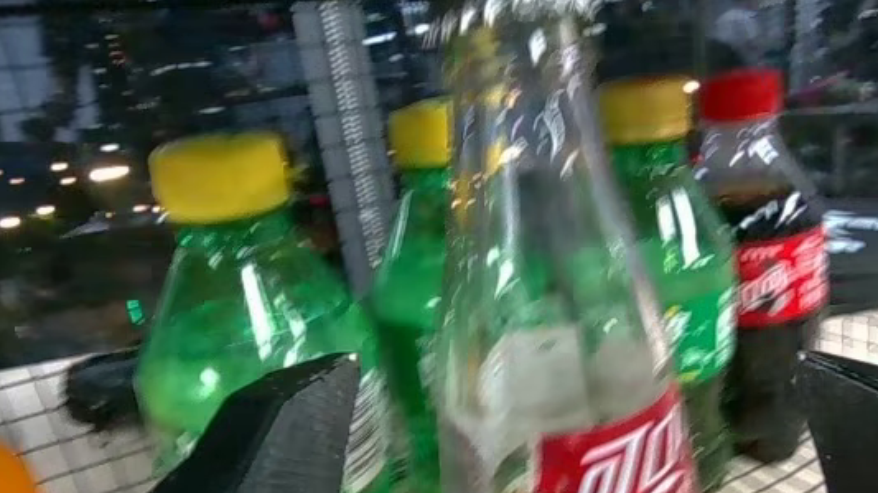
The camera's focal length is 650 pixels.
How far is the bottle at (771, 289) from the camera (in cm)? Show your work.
Real size ~ 16.3 cm
Edge pixels: (750, 69), (788, 455)
Apparent size = sqrt((788 - 750)**2 + (455 - 69)**2) = 388 px
Depth = focal length * real size / apparent size = 650 * 16.3 / 388 = 27.3 cm
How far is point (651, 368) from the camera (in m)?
0.123
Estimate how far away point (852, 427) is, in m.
0.085
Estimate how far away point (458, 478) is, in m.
0.130
